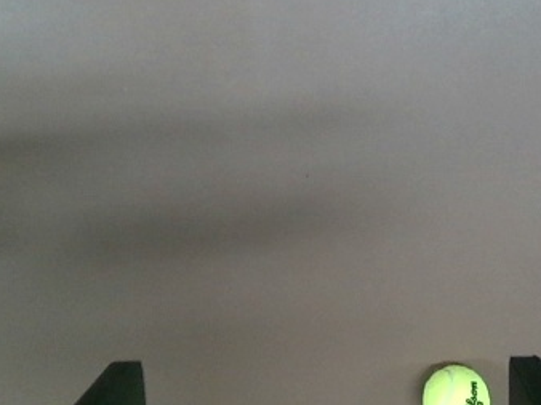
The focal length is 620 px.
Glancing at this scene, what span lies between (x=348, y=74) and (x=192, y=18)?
0.524ft

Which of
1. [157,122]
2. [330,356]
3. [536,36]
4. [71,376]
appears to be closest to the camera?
[536,36]

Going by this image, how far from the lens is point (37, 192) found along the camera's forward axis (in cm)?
68.4

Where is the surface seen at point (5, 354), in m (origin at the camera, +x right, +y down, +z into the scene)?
(-0.284, 0.163, 0.745)

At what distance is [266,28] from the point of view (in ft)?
1.949

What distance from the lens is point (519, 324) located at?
0.637 metres

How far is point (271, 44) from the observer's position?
1.962 ft

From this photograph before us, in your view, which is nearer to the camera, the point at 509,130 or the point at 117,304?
the point at 509,130

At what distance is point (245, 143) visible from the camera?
631 mm

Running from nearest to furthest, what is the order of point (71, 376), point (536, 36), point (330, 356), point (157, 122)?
1. point (536, 36)
2. point (157, 122)
3. point (330, 356)
4. point (71, 376)

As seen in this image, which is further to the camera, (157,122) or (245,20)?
(157,122)

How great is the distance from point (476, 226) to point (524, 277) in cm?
7.6

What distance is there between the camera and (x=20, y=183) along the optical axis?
684 millimetres

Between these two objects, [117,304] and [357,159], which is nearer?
[357,159]

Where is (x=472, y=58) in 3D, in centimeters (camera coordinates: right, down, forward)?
(19.5, -13.9, 56.8)

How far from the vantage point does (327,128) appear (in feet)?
2.010

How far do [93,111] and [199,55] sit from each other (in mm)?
123

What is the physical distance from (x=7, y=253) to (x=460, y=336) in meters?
0.487

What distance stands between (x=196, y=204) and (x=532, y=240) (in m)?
0.347

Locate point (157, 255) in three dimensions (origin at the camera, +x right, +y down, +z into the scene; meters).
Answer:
(-0.115, 0.053, 0.682)

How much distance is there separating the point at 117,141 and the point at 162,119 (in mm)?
53

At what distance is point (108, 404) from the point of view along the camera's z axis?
0.460ft

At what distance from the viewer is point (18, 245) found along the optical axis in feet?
2.313
